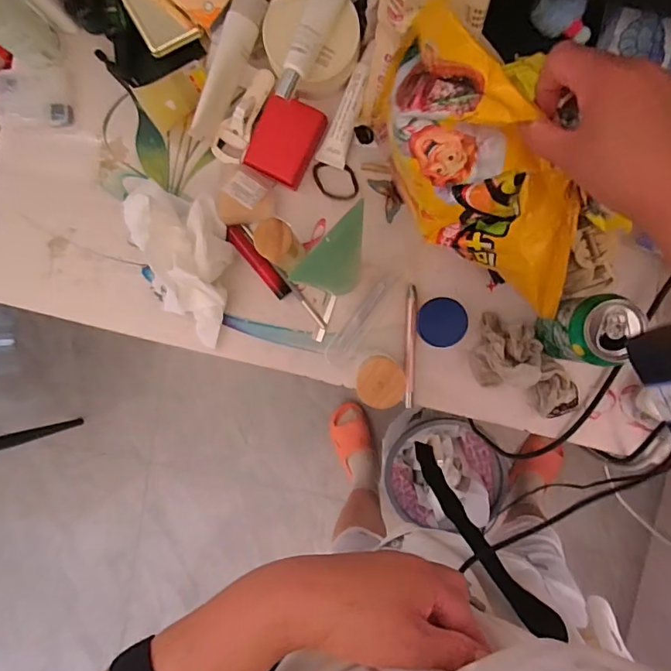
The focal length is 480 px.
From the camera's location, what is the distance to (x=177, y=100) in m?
0.508

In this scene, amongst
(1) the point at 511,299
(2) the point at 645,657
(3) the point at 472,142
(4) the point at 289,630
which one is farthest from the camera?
(2) the point at 645,657

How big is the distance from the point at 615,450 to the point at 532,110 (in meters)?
0.393

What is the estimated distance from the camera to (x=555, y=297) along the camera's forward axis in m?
0.446

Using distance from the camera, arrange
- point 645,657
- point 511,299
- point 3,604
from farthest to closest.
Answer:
point 3,604
point 645,657
point 511,299

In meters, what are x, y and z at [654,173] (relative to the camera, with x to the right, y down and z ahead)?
(0.185, -0.094, 0.281)

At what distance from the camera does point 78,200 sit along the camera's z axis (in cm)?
55.3

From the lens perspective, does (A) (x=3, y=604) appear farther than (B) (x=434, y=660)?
Yes

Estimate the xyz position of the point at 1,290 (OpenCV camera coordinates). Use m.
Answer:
(-0.387, -0.052, 0.560)

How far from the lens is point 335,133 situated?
521 mm

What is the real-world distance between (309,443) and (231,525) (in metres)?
0.347

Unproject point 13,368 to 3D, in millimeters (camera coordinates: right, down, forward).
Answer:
(-926, 97, 1382)

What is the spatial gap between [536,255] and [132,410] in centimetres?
119.1

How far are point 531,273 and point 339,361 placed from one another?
0.219 m

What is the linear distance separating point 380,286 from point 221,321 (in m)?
0.181

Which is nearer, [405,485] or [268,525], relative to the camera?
[405,485]

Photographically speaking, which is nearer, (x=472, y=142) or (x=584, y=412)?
(x=472, y=142)

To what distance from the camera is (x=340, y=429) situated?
4.147 ft

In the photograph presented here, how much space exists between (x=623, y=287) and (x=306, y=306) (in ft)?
1.100

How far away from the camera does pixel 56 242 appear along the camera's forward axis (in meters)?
0.559

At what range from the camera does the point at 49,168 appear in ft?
1.809

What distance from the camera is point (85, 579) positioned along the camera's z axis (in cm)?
141.5

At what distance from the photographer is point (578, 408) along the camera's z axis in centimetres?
52.8
